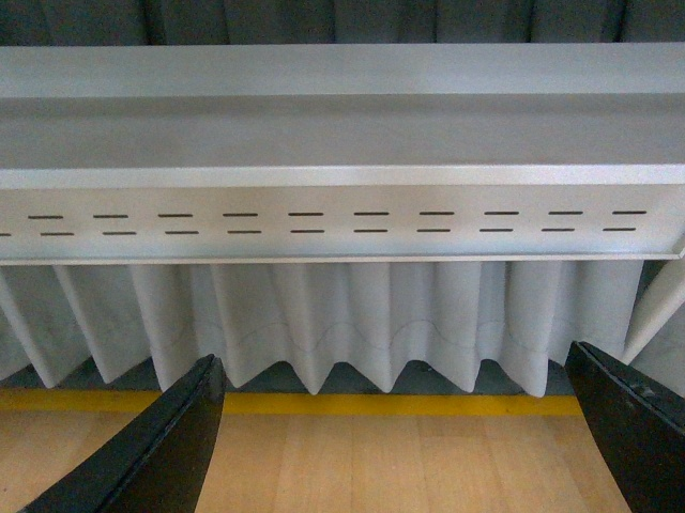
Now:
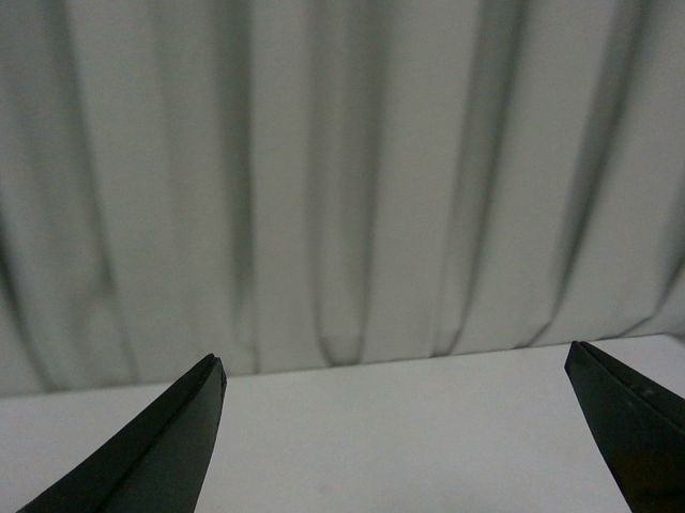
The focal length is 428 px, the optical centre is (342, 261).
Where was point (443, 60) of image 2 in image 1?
out of view
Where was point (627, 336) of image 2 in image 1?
out of view
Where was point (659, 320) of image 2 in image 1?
out of view
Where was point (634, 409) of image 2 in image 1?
on the gripper
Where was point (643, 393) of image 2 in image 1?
on the gripper
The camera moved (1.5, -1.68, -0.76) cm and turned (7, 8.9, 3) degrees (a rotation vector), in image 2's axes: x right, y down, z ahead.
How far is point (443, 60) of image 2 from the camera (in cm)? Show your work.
Match in image 1: out of view, so can't triangulate
Depth by eye ≈ 36.7 cm
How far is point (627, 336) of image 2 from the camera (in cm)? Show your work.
Match in image 1: out of view, so can't triangulate
Depth by eye ≈ 60.0 cm
